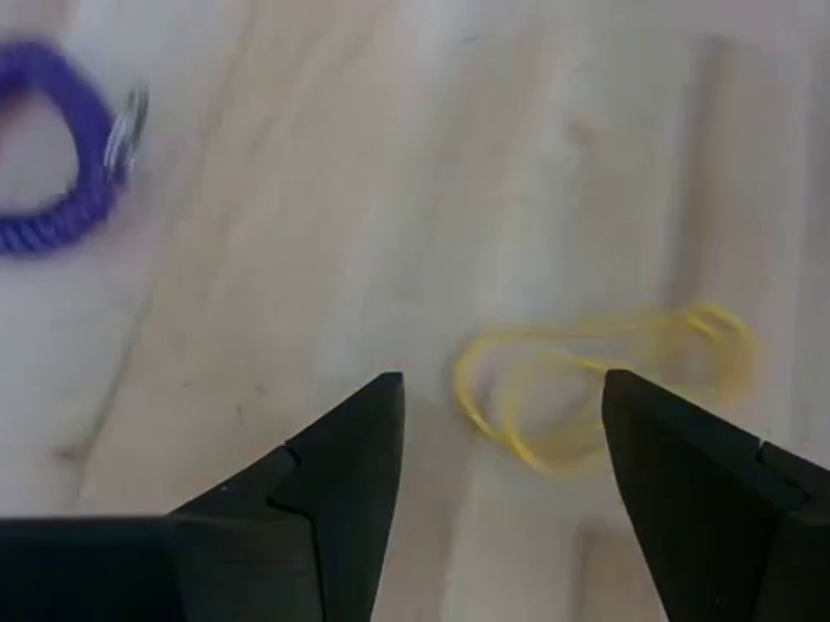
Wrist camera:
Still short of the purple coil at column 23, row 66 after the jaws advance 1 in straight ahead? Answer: yes
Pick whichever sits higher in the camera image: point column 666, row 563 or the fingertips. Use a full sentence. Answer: The fingertips are higher in the camera image.
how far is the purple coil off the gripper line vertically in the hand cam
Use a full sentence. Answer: On the wrist cam picture, the purple coil is away from where the fingers aim, vertically, by 2.5 in up.
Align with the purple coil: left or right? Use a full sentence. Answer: The purple coil lies to the gripper's left.
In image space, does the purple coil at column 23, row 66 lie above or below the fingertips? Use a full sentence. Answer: In the picture, the purple coil at column 23, row 66 is above the fingertips.
